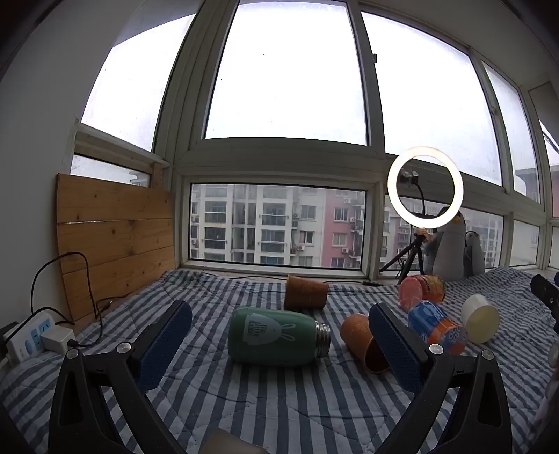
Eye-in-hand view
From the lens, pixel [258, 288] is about 20.9 in away.
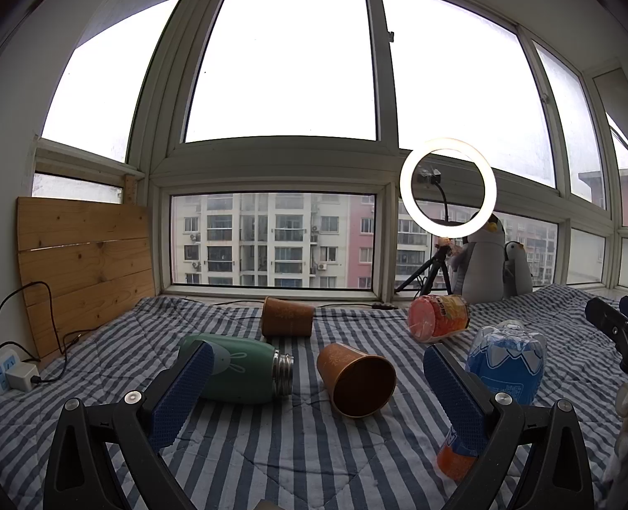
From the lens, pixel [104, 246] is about 17.4 in away.
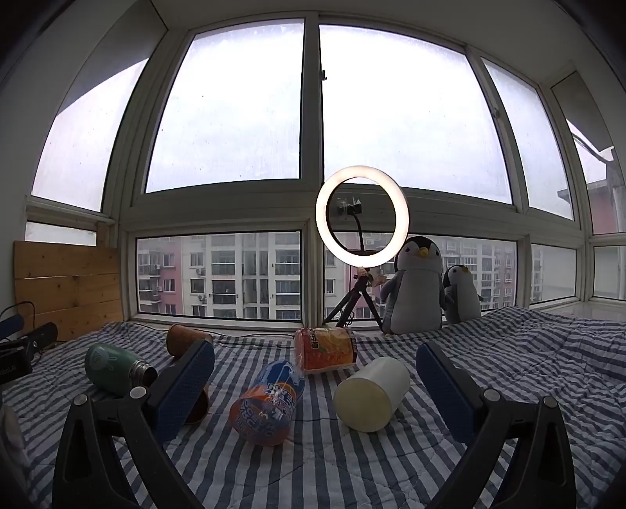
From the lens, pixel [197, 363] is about 3.5 in away.
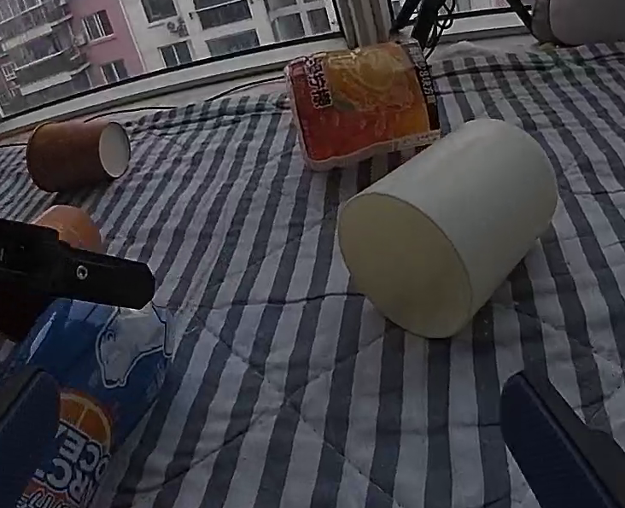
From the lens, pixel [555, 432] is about 3.3 in away.
